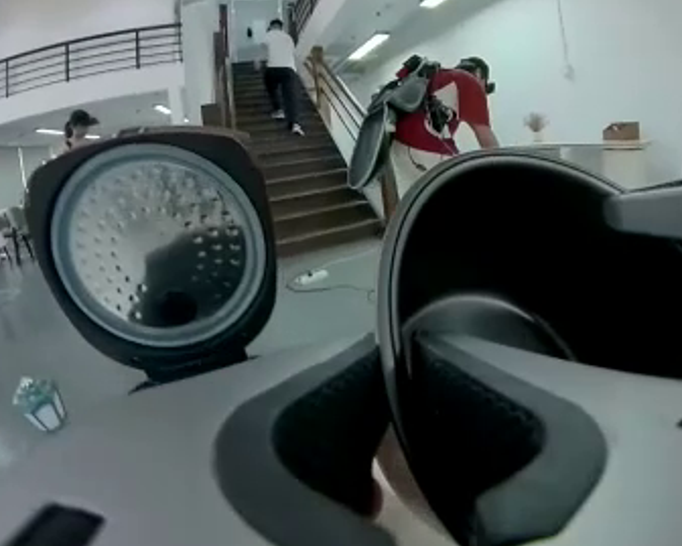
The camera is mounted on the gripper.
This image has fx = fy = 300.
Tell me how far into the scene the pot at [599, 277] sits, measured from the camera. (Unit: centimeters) The pot at [599, 277] sits about 15.7 centimeters away.
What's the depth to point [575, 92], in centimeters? That's 167.8 centimeters.
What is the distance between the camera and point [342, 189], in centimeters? I'd say 311.5 centimeters.
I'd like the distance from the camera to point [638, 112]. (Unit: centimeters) 129.4 centimeters or so.
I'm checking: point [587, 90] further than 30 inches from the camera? yes
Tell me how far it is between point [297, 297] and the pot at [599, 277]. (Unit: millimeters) It comes to 1938 millimeters.
